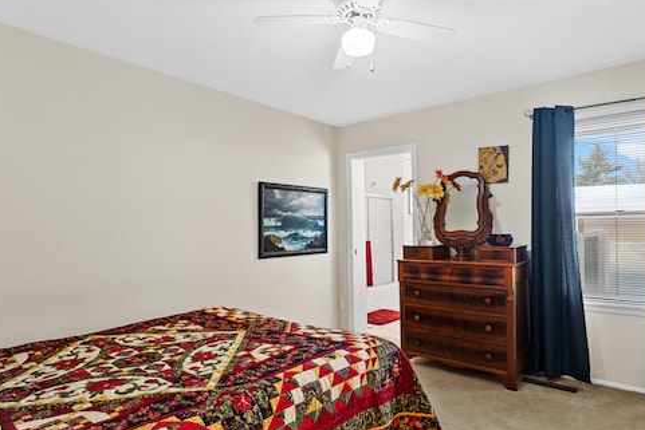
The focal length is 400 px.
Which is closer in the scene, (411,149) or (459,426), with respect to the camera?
(459,426)

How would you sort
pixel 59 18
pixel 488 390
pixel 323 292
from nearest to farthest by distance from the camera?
pixel 59 18 → pixel 488 390 → pixel 323 292

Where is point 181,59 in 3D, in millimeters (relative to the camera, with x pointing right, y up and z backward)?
(-997, 1104, -2928)

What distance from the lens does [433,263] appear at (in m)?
3.44

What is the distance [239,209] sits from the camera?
12.1 feet

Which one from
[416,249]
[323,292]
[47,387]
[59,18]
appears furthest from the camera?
[323,292]

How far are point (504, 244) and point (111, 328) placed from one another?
308cm

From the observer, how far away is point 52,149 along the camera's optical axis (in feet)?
8.51

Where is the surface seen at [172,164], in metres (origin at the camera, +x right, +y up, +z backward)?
(-1.18, 0.40, -3.21)

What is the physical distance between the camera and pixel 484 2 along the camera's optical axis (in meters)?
2.15

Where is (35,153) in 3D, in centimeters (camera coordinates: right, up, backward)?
(-175, 37, -253)

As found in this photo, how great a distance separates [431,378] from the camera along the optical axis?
331 centimetres

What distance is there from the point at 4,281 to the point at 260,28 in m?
2.11

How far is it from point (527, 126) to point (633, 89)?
0.75 meters

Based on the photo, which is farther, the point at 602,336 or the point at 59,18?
the point at 602,336

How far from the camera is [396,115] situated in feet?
14.2

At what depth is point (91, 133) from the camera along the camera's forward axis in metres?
2.78

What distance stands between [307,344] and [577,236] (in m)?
2.54

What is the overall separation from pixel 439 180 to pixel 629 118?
5.00 ft

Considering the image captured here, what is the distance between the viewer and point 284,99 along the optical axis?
12.4 ft

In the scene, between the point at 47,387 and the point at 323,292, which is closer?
the point at 47,387

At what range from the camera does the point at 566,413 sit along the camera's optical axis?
2.60m

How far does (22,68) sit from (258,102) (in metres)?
1.82
